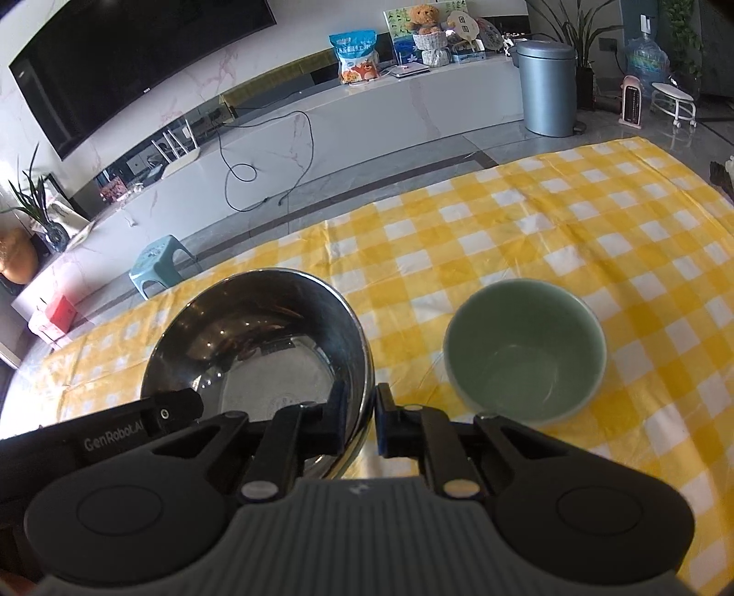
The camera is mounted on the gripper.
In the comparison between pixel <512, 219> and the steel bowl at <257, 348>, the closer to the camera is the steel bowl at <257, 348>.
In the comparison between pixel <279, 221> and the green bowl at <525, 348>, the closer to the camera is the green bowl at <525, 348>.
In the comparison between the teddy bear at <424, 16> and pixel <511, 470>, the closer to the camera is pixel <511, 470>.
